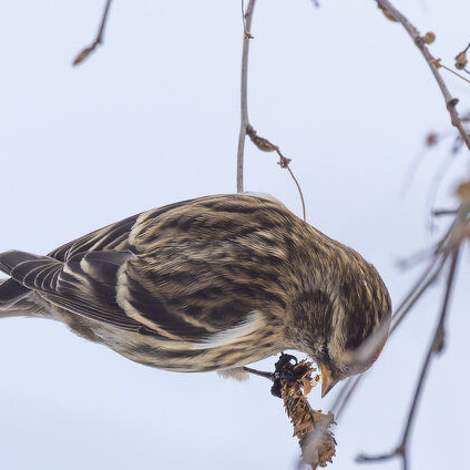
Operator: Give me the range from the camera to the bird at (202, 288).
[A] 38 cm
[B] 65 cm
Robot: A
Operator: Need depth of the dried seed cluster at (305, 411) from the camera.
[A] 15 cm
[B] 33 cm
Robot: B
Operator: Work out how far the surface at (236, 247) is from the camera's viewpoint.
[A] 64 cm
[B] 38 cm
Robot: B
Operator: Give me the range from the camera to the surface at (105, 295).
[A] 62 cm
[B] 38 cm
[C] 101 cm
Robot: B
